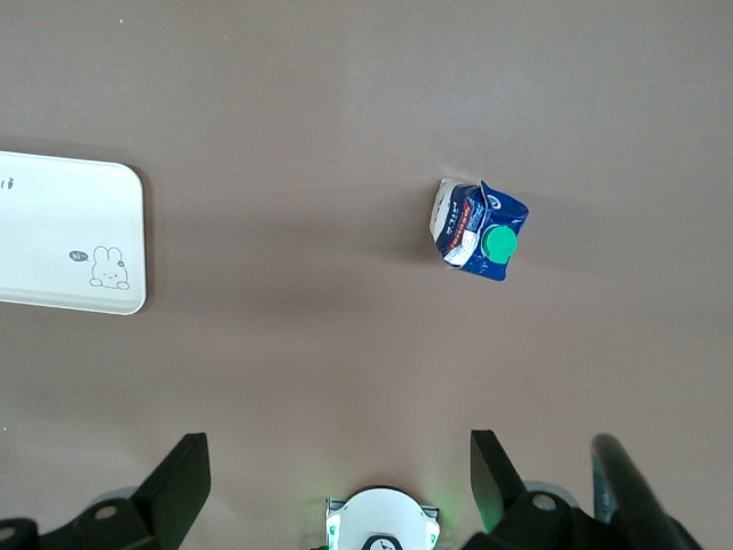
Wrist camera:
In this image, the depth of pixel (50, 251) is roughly 63.8 centimetres.
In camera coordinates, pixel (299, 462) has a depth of 72.0 centimetres.
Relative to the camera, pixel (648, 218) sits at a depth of 59.0 centimetres.
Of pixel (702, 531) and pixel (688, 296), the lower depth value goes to pixel (688, 296).
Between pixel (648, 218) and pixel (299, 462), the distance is 63.4 centimetres.
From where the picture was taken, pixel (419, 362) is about 66.3 centimetres away.
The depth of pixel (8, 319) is 67.7 centimetres.
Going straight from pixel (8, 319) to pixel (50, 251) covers 14.4 centimetres.
